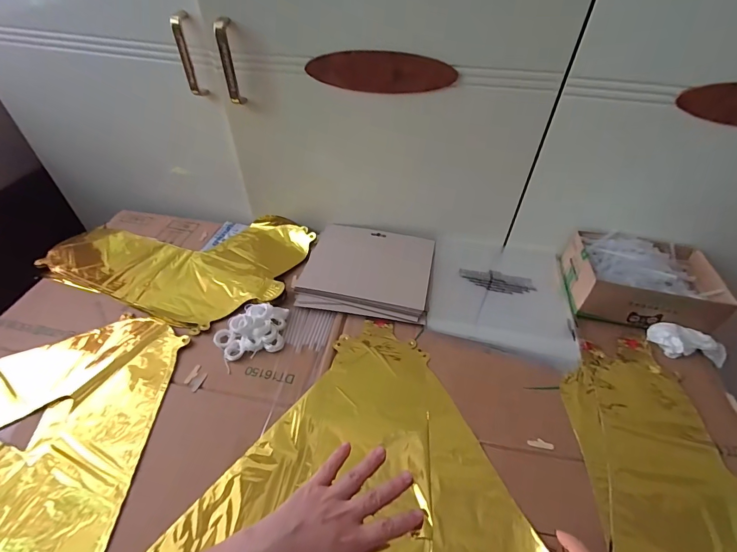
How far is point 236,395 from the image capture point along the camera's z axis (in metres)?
0.451

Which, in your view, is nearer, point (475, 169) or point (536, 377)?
point (536, 377)

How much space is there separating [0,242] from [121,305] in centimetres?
30.8

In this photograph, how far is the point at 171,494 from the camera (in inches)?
14.61

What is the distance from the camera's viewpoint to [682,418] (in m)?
0.440

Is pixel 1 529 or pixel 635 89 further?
pixel 635 89

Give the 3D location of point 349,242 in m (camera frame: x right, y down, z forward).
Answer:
(-0.033, -0.059, 0.644)

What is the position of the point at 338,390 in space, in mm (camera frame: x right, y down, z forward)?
(-37, 140, 453)

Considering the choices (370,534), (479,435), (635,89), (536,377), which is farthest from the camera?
(635,89)

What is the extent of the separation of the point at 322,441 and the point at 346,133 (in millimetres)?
492

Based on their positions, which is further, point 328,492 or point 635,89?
point 635,89

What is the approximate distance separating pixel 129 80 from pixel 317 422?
3.528 feet

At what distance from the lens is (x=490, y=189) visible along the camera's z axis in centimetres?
70.2

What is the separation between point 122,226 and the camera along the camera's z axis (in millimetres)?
683

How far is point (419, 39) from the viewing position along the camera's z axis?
26.30 inches

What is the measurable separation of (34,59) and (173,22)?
55.2cm

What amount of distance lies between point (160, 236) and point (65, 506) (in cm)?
43.2

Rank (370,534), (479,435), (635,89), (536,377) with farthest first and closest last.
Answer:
1. (635,89)
2. (536,377)
3. (479,435)
4. (370,534)

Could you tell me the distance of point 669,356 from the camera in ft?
1.657

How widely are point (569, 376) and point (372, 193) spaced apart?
1.468 feet

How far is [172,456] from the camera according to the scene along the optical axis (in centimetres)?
39.8

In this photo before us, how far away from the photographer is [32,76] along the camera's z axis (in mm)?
787

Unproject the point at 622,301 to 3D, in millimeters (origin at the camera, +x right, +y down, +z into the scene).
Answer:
(353, 36, 516)
